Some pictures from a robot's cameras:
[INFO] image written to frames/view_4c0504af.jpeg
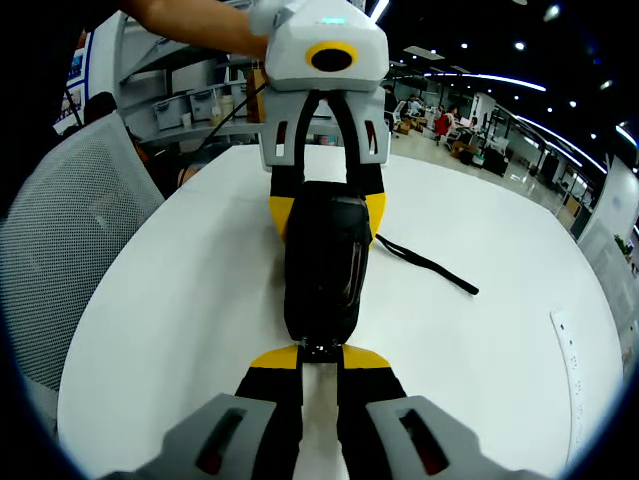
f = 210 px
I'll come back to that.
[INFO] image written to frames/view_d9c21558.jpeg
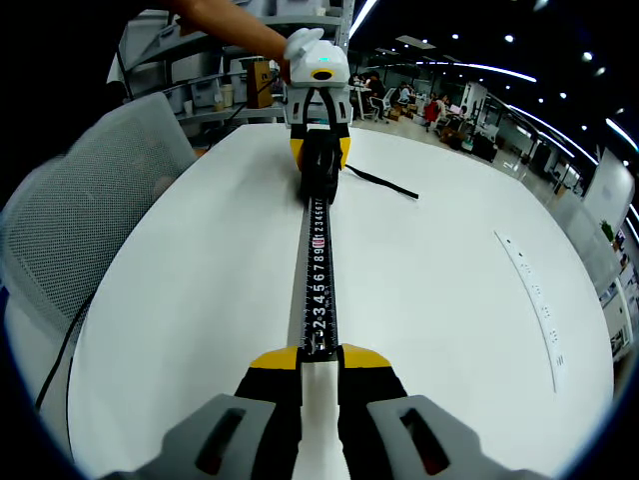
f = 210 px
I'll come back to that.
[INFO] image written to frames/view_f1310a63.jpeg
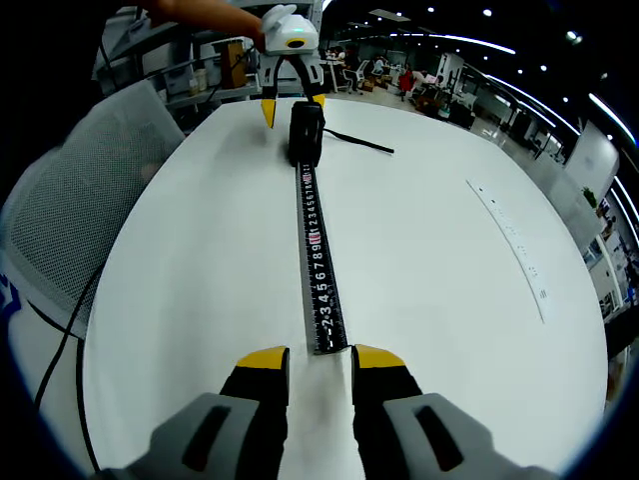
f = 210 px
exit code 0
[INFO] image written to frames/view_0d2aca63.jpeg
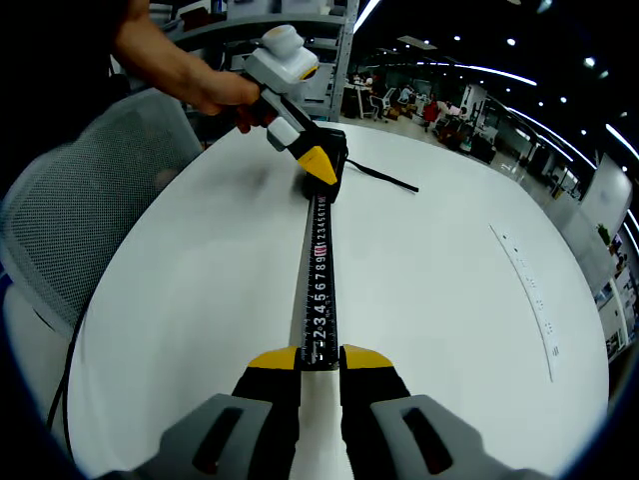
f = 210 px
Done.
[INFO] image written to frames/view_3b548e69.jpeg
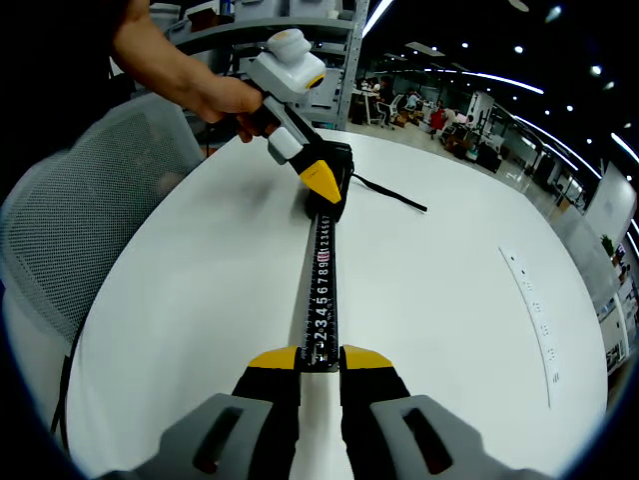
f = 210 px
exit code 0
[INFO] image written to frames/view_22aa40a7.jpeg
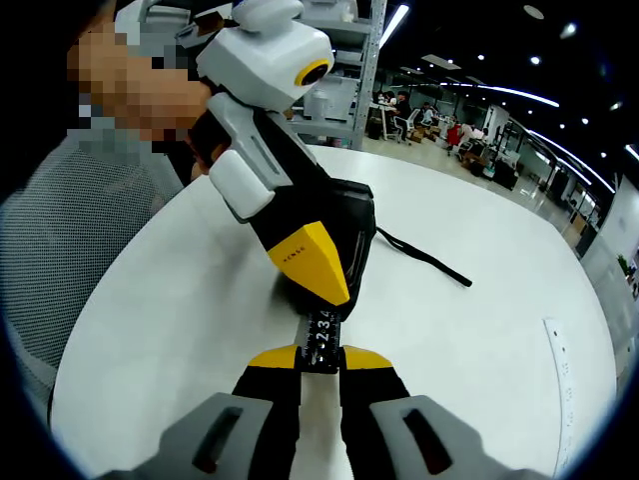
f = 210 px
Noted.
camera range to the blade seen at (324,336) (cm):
12.1
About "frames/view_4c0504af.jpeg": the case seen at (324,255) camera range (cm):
9.9
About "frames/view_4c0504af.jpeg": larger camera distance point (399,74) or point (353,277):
point (399,74)
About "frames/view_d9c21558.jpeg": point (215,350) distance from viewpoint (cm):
13.4
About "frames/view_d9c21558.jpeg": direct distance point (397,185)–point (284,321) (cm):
28.7
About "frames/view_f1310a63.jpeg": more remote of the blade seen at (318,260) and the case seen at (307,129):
case
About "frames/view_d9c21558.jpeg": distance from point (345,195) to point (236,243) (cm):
16.4
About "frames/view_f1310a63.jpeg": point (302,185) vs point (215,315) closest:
point (215,315)
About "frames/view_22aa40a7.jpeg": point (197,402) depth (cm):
9.3
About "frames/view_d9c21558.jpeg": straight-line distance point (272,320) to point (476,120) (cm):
572.2
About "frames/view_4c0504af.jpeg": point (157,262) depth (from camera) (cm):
17.3
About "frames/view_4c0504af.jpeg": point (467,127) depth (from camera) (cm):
353.4
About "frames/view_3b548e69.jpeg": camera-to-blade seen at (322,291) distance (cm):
15.3
